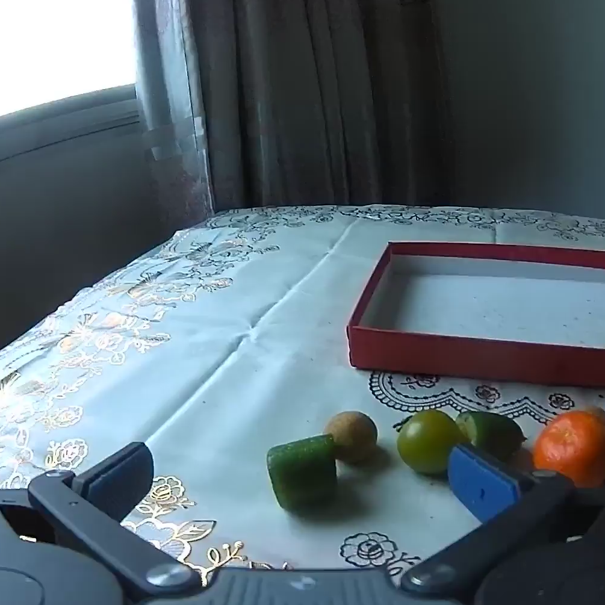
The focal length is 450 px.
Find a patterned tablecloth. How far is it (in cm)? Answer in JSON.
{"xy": [194, 347], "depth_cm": 37.9}
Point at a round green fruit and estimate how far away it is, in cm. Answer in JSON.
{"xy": [428, 440], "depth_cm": 21.9}
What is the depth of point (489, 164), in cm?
120.5
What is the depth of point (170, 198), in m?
0.856
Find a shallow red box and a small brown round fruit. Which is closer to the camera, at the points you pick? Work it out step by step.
Shallow red box: pixel (543, 360), depth: about 26.5 cm
Small brown round fruit: pixel (353, 435), depth: about 23.7 cm
Comparison: 23.7 < 26.5
Closer: small brown round fruit
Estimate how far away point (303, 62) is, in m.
0.838
